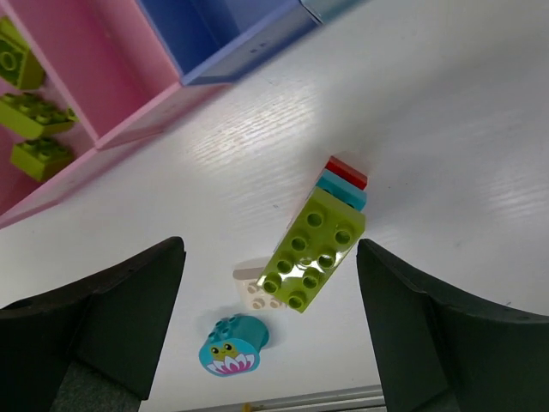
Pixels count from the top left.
how far is the yellow-green brick at 40,158 away from the gripper tips
In inches, please. Reply in plain English.
Measured at the fingertips, my distance to the yellow-green brick at 40,158 is 9.6 inches.
